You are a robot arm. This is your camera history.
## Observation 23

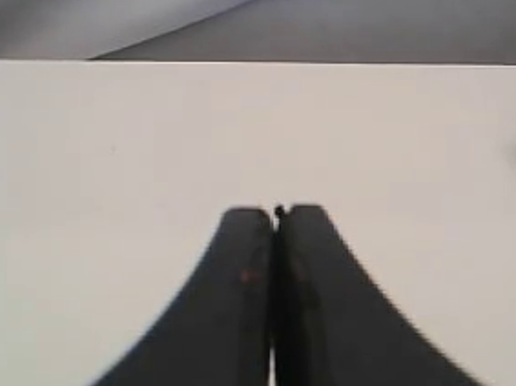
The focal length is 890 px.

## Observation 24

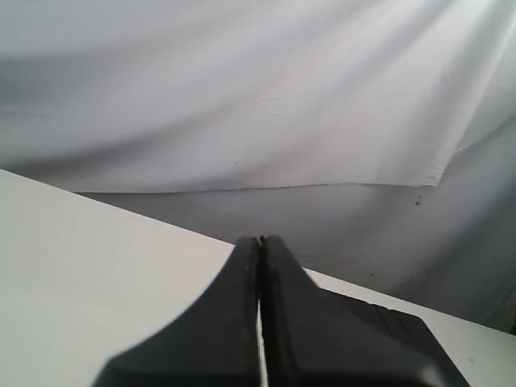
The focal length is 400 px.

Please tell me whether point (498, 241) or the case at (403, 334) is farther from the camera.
Between point (498, 241) and the case at (403, 334), the object deeper in the scene is point (498, 241).
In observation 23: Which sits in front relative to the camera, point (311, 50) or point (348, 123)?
From the camera's viewpoint, the closer of point (311, 50) and point (348, 123) is point (348, 123).
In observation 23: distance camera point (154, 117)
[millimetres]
The distance from the camera to point (154, 117) is 622 mm.
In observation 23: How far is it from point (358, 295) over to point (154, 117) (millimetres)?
The direct distance between point (358, 295) and point (154, 117) works out to 539 mm.
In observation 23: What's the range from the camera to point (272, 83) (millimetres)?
By my estimate, point (272, 83) is 681 mm from the camera.
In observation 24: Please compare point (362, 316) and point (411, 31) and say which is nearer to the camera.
In the depth comparison of point (362, 316) and point (411, 31), the closer one is point (362, 316).
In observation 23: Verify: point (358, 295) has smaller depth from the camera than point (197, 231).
Yep
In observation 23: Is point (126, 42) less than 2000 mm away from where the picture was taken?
Yep
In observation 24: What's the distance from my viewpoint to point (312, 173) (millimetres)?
Relative to the camera, point (312, 173) sits at a depth of 1021 mm.
